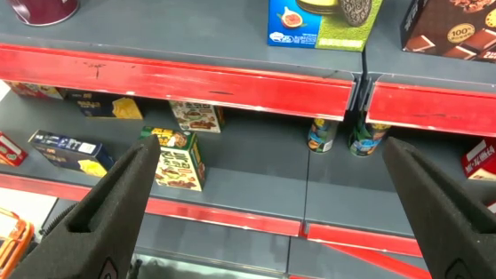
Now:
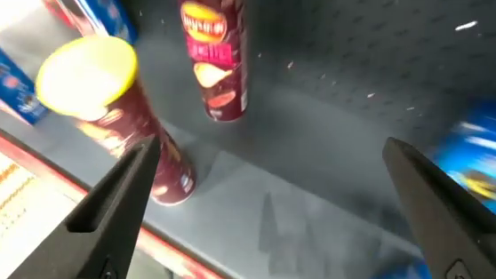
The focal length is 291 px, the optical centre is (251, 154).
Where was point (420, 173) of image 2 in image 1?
on the gripper
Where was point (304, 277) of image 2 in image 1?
[201, 18]
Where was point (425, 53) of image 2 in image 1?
out of view
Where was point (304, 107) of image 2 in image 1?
out of view
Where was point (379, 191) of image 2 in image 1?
out of view
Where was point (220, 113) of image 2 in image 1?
out of view
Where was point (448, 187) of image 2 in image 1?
on the gripper
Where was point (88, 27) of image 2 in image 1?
out of view
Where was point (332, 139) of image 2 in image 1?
out of view
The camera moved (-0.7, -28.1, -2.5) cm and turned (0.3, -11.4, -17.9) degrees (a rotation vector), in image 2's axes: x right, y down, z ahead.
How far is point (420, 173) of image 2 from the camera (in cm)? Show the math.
In image 1: it moves with the camera, so can't triangulate
Depth ≈ 10.0 cm
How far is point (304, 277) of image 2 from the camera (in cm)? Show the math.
In image 1: (201, 18)
Lens distortion: small
Without the rotation = (201, 18) rotated by (-0.3, 11.4, 17.9) degrees = (302, 20)
Disparity in y = 20 - 277 = -257 px
Pixels from centre = 20 - 154 = -134 px
Depth = (focal length · move down - pixels from centre · move ahead) / disparity = (291 · (-28.1) - (-134) · (-2.5)) / (-257) = (-8177.1 - 335) / (-257) = -8512.1 / (-257) = 33.1 cm
